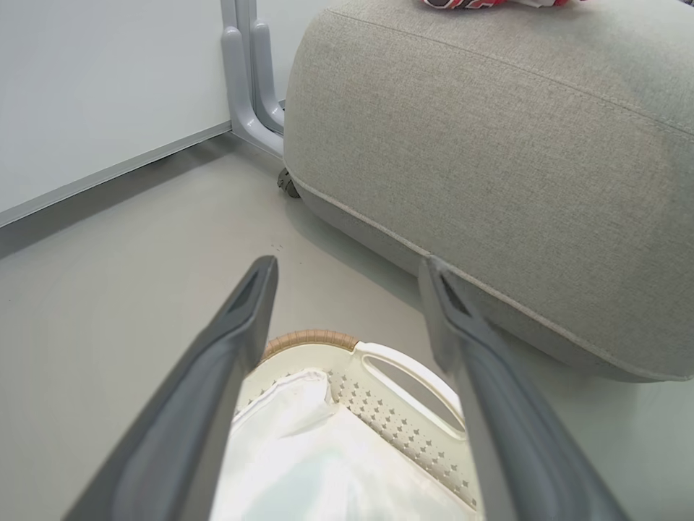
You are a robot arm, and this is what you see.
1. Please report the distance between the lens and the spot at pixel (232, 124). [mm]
724 millimeters
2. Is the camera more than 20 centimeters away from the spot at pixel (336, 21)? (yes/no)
yes
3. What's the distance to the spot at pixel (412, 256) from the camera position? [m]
0.480 meters
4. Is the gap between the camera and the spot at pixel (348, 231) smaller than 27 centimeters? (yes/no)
no
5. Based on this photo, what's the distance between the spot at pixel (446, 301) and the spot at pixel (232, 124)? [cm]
73.9 centimeters
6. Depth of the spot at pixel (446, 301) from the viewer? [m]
0.100 meters
